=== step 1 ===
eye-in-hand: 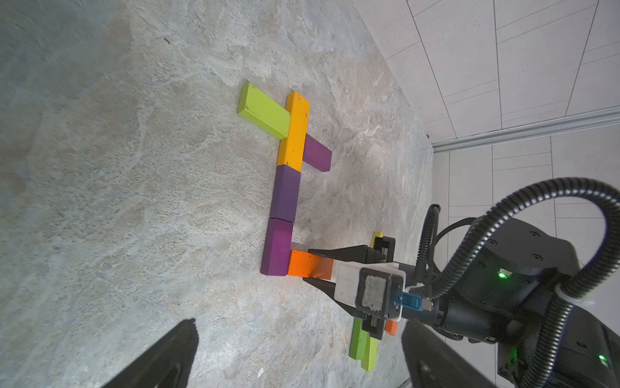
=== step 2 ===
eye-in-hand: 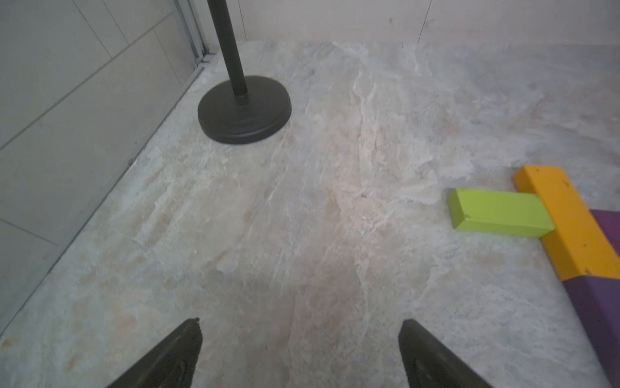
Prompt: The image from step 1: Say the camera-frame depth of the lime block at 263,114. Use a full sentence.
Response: From the lens, the lime block at 263,114 is about 23.1 cm away.

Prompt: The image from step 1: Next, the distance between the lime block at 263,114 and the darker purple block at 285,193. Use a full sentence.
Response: The direct distance between the lime block at 263,114 and the darker purple block at 285,193 works out to 8.4 cm.

